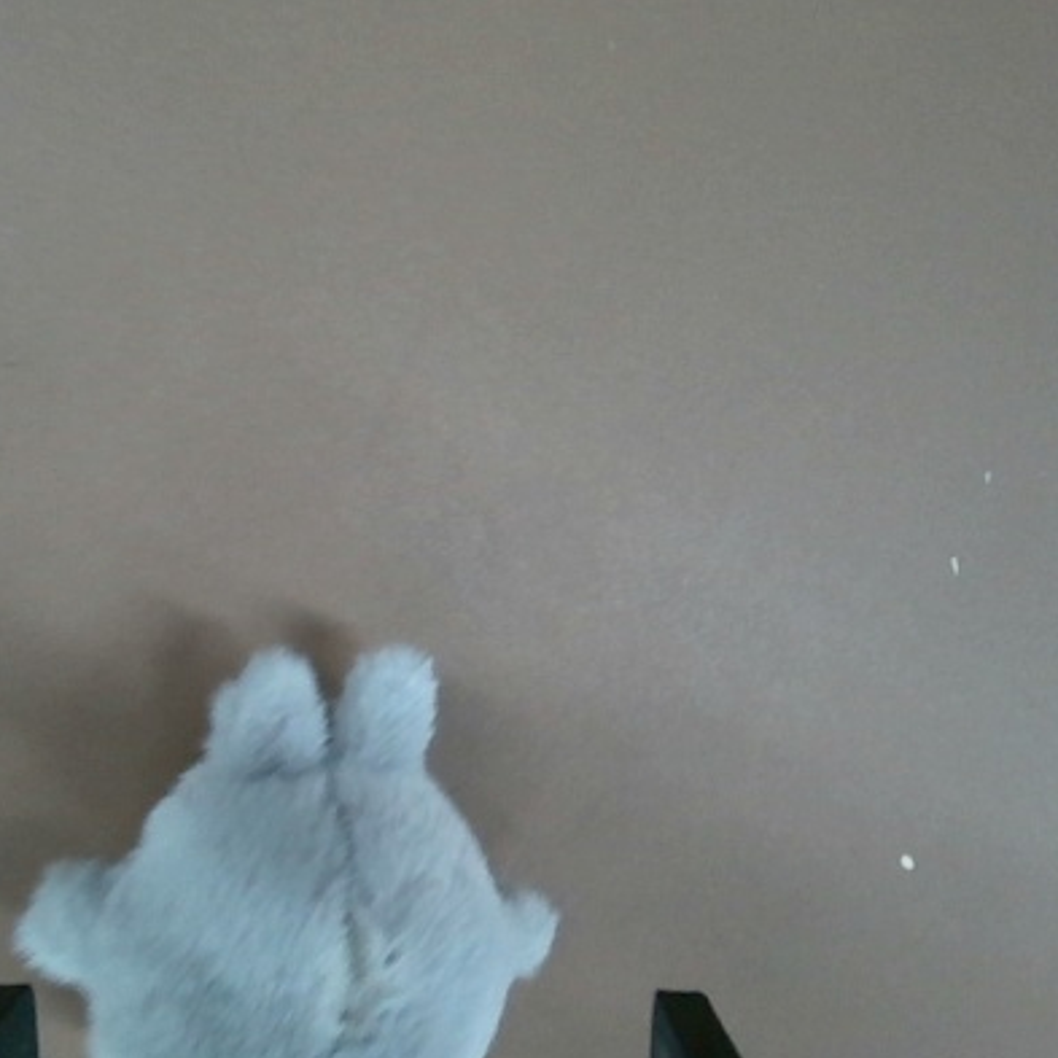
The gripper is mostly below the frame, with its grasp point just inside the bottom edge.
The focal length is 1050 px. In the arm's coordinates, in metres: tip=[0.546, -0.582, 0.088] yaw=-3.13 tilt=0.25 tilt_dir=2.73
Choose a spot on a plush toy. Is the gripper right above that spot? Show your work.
Plush toy: pixel (308, 951)
Where the gripper would land: (312, 950)
Offset right in the image ≈ -0.001 m
Offset up in the image ≈ -0.001 m
Image right, in the arm's axes = (cos(yaw), sin(yaw)) = (cos(-3.13), sin(-3.13)) = (-1.000, -0.012)
Image up, in the arm's axes = (-sin(yaw), cos(yaw)) = (0.012, -1.000)
Move = offset right * image right + offset up * image up = -0.001 * (-1.000, -0.012) + (-0.001) * (0.012, -1.000) = (0.001, 0.001) m
Target = tip + move = (0.546, -0.582) + (0.001, 0.001) = (0.547, -0.581) m
Length of the move = sqrt(0.001^2 + 0.001^2) = 0.001 m
Lined up (within 0.02 m)? 0.001 < 0.02, so yes
